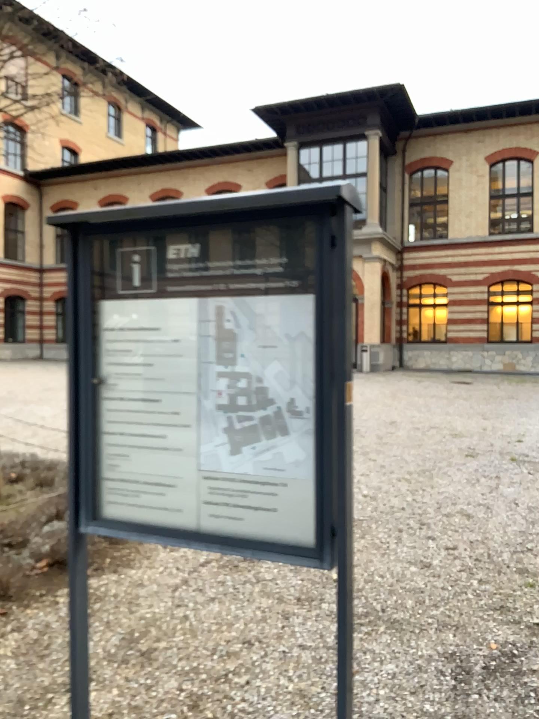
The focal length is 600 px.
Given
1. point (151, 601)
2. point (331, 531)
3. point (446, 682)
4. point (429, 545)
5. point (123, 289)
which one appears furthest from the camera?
point (429, 545)

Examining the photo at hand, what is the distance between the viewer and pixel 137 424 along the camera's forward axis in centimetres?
215

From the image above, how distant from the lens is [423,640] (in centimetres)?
305

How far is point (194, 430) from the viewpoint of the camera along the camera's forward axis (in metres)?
2.06

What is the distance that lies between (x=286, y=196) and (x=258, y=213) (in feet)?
0.42

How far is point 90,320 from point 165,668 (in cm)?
166

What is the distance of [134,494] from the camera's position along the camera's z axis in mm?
2160

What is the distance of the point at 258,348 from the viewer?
195cm

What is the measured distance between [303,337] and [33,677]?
204 cm

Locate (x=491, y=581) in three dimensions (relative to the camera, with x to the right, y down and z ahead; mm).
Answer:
(1373, 1415, 3727)

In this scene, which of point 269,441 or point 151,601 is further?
point 151,601

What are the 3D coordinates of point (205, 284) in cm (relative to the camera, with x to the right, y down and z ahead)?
(-21, -23, 204)

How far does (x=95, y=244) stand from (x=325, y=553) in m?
1.33

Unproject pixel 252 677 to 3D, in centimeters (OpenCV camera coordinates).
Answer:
(-7, 145, 270)

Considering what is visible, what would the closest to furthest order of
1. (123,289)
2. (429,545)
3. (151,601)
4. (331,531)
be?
(331,531) → (123,289) → (151,601) → (429,545)

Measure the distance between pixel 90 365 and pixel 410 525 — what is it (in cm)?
333

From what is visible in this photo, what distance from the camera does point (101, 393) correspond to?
221cm

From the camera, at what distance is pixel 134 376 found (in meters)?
2.15

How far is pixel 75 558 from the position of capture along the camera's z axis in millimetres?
2236

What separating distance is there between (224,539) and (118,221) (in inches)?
45.0

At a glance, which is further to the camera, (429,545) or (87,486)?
(429,545)

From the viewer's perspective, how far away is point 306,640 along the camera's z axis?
9.84ft

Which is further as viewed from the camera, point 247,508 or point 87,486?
point 87,486
